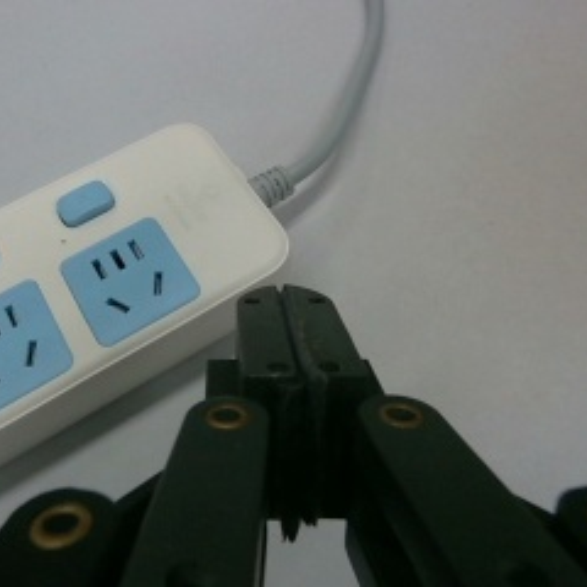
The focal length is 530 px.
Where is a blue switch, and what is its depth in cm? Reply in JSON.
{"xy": [86, 201], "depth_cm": 17.6}
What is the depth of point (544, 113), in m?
0.228
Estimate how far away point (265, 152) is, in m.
0.222
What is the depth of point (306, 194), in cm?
21.3
